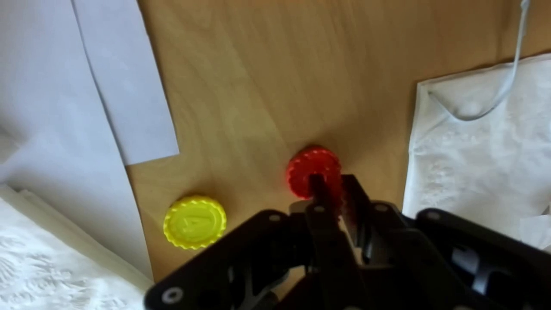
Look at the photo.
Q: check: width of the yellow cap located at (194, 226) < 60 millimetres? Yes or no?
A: yes
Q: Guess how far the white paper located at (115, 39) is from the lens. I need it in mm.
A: approx. 119 millimetres
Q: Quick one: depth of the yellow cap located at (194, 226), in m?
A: approx. 0.164 metres
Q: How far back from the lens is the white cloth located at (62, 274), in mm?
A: approx. 144 millimetres
